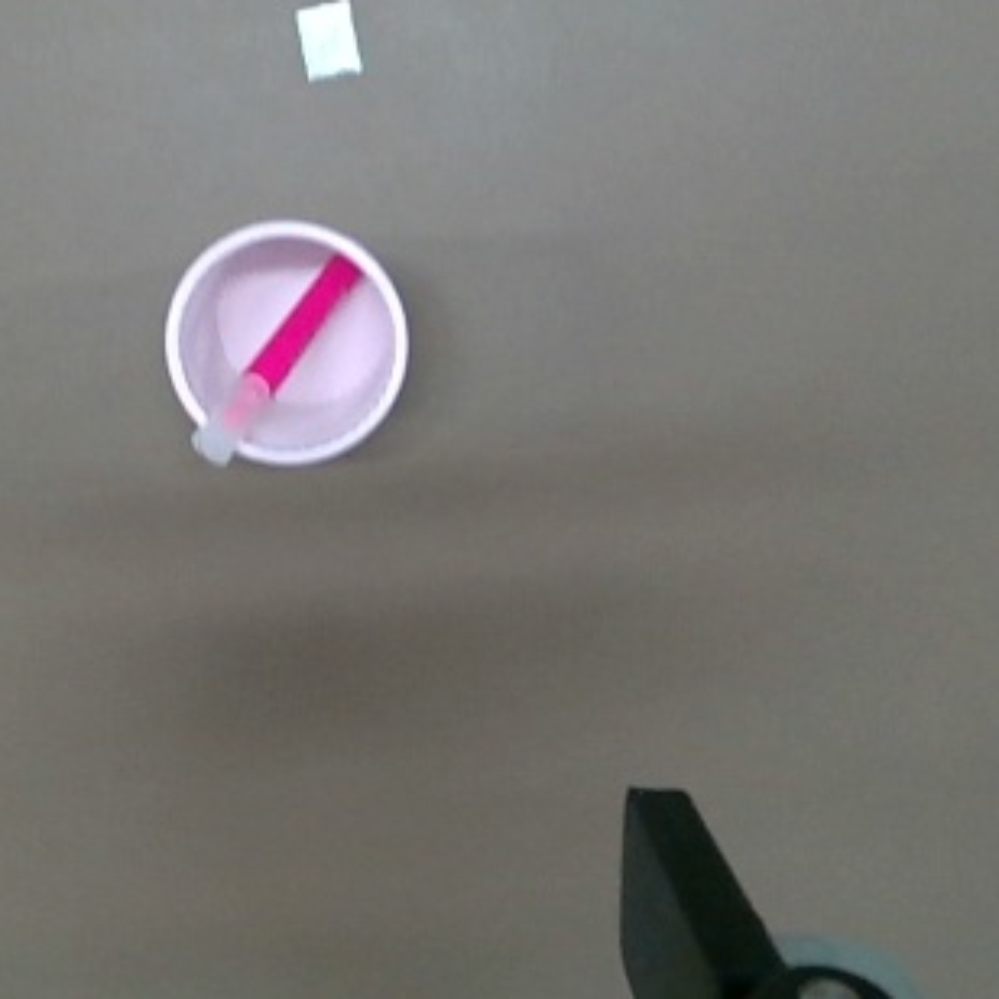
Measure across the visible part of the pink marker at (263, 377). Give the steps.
True size: about 10.1 cm
Opposite edges: (204, 457), (348, 265)
Size in pixels = sqrt((348 - 204)^2 + (457 - 265)^2) = 240 px
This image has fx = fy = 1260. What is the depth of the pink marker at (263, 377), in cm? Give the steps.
Distance = focal length * true size / size in pixels = 1260 * 10.1 / 240 = 53.0 cm
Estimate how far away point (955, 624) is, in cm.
57.1
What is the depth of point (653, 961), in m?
0.135
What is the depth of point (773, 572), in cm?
57.0
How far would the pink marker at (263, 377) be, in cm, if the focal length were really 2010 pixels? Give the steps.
Distance = focal length * true size / size in pixels = 2010 * 10.1 / 240 = 84.6 cm
